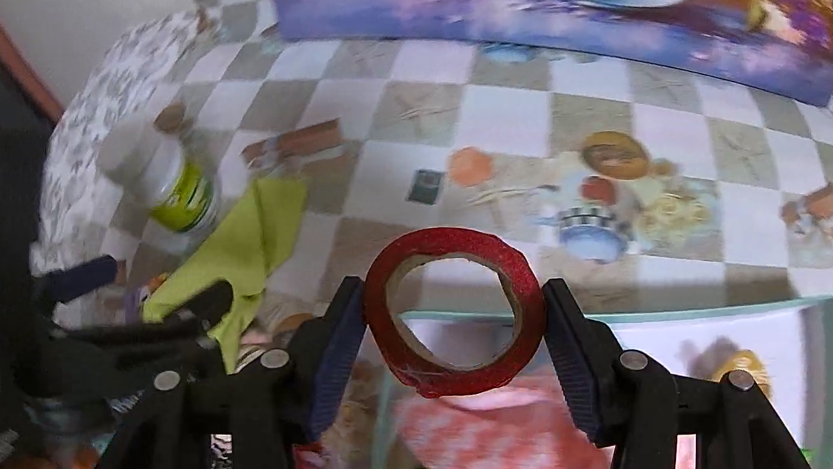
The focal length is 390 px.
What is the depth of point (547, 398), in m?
0.151
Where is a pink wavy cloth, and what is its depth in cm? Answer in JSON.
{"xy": [510, 449], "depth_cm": 13.6}
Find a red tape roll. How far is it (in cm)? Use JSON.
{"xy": [416, 367], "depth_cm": 10.1}
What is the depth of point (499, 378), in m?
0.098
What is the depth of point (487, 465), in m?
0.132
